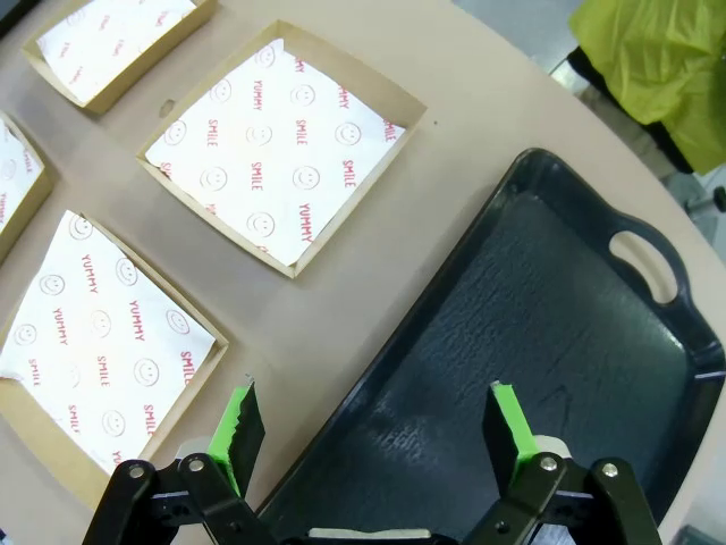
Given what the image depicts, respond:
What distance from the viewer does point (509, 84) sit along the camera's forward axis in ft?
1.000

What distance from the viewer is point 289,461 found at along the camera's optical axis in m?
0.236

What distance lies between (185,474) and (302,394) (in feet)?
0.529

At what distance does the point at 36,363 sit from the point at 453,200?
31.7 centimetres

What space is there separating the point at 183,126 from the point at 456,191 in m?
0.201

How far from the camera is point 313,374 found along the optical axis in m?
0.247

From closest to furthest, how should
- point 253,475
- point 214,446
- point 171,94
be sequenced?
point 214,446, point 253,475, point 171,94

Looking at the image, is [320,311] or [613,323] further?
[613,323]

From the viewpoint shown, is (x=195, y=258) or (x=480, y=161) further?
(x=480, y=161)

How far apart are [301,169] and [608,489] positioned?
0.248m

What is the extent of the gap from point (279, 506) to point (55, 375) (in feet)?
0.575

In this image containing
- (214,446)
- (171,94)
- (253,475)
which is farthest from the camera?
(171,94)

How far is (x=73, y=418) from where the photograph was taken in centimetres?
21.8

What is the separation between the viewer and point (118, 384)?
0.745 feet

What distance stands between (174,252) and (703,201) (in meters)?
1.490

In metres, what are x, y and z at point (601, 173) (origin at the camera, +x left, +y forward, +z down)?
(-0.205, 0.305, -0.094)

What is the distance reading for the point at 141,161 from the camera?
0.817 ft

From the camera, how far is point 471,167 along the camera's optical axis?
28.5 cm

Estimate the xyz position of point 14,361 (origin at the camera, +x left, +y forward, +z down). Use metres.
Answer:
(0.244, 0.208, 0.055)

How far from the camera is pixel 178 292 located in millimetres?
234

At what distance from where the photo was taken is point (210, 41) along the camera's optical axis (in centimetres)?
27.4

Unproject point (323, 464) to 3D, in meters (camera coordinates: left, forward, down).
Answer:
(0.024, 0.231, 0.110)

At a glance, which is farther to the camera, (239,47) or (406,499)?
(239,47)
